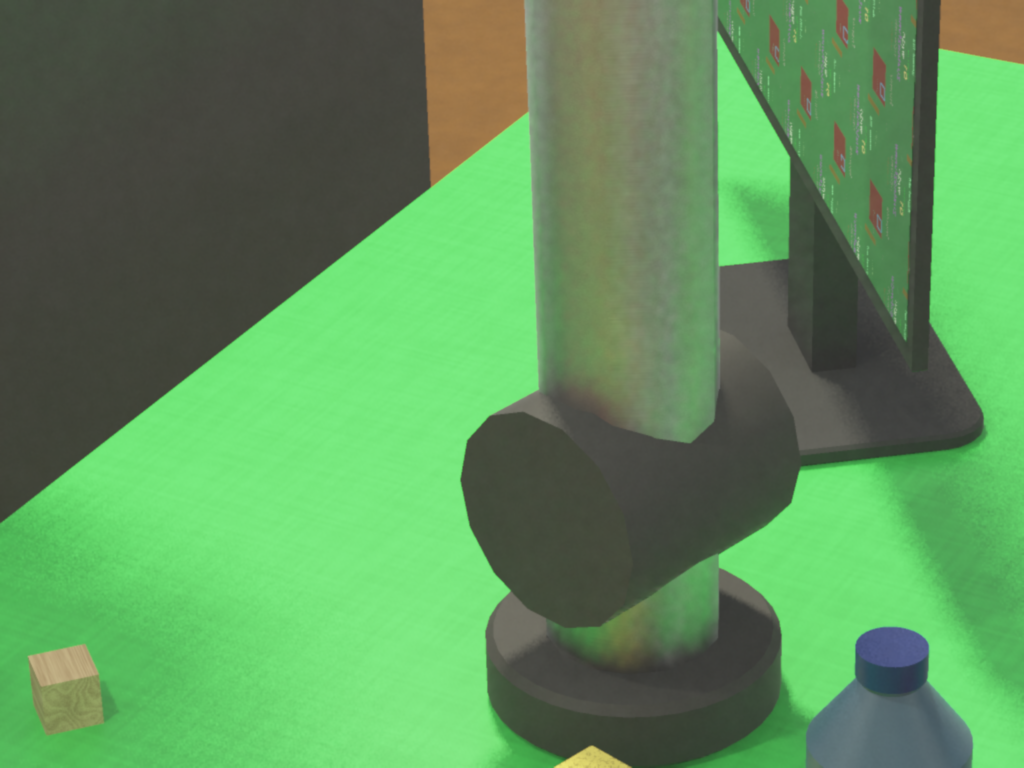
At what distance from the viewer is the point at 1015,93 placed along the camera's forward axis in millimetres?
2224

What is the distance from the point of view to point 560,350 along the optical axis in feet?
5.008

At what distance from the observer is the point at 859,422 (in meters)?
1.839

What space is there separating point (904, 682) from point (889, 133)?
33.4 cm

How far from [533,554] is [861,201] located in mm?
265

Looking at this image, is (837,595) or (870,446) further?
(870,446)

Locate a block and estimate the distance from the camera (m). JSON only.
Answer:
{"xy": [66, 689], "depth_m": 1.615}

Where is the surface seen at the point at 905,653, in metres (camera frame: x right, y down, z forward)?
(0.159, 0.109, 1.395)

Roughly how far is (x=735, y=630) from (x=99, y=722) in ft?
0.992

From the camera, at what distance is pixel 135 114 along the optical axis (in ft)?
7.214

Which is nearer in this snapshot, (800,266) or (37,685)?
(37,685)

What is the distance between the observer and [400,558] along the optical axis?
68.94 inches

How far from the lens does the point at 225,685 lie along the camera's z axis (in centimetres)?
165.5

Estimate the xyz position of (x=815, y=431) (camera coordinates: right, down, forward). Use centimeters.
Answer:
(16.1, 2.5, 183.2)

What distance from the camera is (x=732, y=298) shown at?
6.451ft

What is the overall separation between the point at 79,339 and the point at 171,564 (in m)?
0.473

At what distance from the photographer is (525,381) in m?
1.909

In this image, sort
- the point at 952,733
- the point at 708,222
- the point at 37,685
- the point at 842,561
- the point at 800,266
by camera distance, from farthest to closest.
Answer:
the point at 800,266 > the point at 842,561 > the point at 37,685 > the point at 708,222 > the point at 952,733
